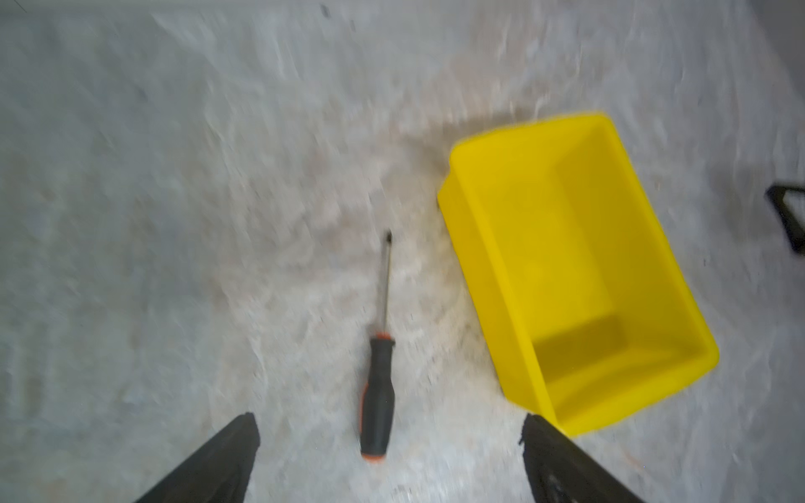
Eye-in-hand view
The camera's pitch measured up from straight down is 17 degrees.
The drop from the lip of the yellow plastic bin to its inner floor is 68 millimetres.
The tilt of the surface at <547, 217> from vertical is 89 degrees.
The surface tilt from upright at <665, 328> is 7 degrees.
